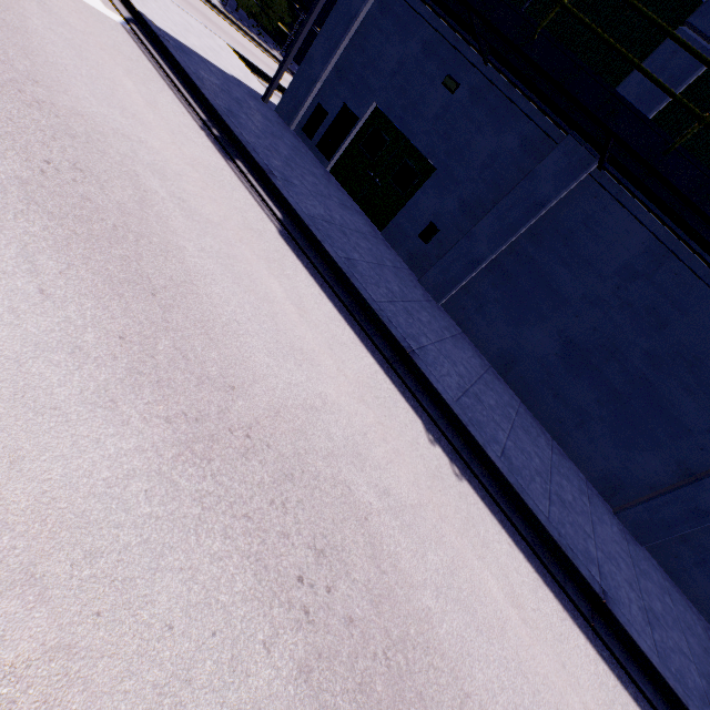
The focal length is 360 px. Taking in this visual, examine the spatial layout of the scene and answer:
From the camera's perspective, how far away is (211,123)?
788 cm

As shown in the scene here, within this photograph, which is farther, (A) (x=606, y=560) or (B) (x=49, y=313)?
(A) (x=606, y=560)

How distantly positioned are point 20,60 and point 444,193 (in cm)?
887

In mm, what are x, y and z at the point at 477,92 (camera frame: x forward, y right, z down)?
(9359, 3232, -6917)

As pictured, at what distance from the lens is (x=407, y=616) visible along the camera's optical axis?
10.9ft

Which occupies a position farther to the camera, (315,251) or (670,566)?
(670,566)

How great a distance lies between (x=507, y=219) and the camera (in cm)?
925

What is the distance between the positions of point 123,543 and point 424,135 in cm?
1143

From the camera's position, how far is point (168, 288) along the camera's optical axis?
391cm

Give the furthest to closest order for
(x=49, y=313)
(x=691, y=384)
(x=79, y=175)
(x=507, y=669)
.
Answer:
(x=691, y=384), (x=79, y=175), (x=507, y=669), (x=49, y=313)

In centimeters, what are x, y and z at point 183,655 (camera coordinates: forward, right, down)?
(210, -102, 178)

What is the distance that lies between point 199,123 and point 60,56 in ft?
8.03

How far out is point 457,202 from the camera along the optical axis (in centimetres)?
999

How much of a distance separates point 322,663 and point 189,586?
1.14 m

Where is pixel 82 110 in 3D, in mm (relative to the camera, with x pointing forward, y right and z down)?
(4973, -3815, -3426)

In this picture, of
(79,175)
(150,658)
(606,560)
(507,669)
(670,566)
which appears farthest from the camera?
(670,566)

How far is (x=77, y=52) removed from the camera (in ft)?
19.5

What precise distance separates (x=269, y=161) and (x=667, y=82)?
8.67 meters

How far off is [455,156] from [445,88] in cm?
185

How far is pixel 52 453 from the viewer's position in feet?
7.52

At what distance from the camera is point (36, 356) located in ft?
8.48

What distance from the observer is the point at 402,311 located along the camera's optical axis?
312 inches

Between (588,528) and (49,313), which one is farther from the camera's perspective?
(588,528)
